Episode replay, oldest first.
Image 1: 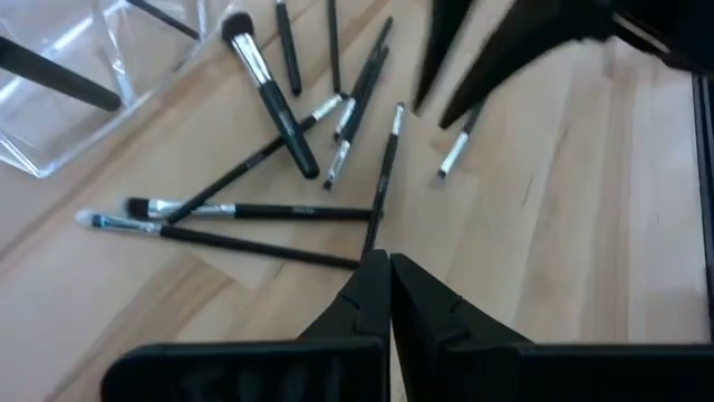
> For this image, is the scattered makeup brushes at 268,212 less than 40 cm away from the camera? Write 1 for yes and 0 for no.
1
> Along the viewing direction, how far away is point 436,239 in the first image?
21.8 cm, roughly.
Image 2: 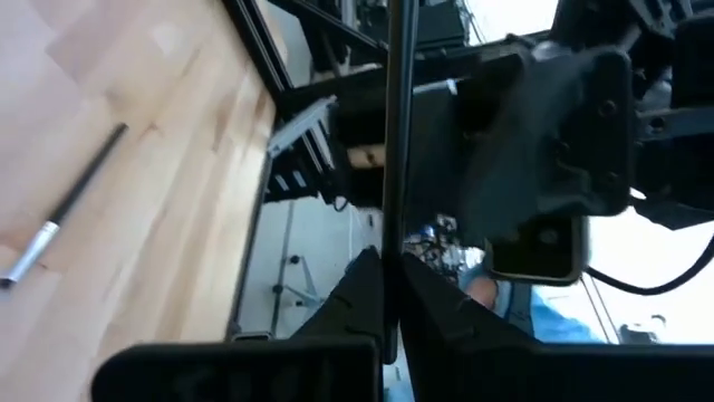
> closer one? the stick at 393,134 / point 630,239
That's the stick at 393,134.
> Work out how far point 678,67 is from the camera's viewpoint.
About 13.1 cm.
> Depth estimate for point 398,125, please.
Looks like 9.1 cm.
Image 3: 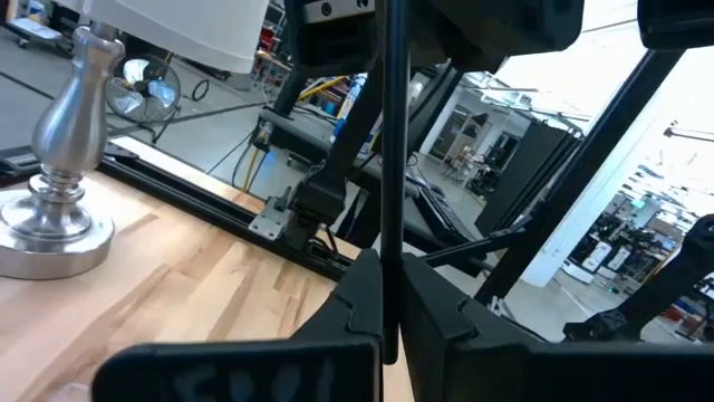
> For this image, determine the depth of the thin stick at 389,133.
Roughly 8.9 cm.
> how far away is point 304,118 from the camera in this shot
Close to 102.7 cm.
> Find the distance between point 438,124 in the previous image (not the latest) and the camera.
Close to 14.3 cm.
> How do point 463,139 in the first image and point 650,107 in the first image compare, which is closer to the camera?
Closer: point 463,139 in the first image
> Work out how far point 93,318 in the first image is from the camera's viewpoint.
Close to 15.3 cm.
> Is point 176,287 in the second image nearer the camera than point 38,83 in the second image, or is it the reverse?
That's point 38,83 in the second image.
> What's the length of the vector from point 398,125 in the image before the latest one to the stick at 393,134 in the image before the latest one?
They're about 0.3 cm apart.
